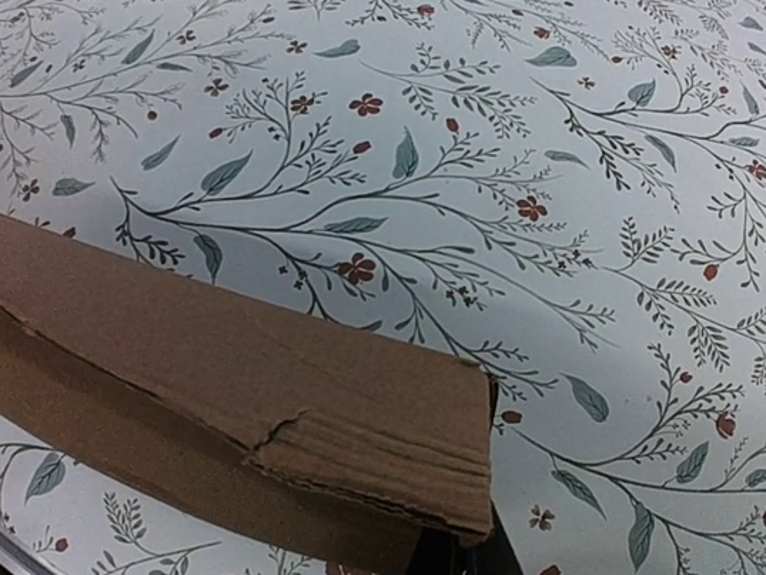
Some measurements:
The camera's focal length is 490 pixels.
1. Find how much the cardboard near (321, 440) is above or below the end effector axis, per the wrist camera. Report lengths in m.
up: 0.025
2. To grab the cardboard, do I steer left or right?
left
